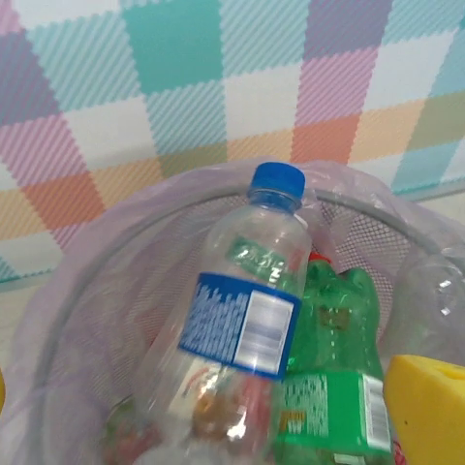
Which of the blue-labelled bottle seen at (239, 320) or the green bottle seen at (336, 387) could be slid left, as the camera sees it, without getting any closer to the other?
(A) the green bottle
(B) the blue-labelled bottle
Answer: B
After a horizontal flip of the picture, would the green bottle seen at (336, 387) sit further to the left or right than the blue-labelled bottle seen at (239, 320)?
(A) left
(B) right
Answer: A
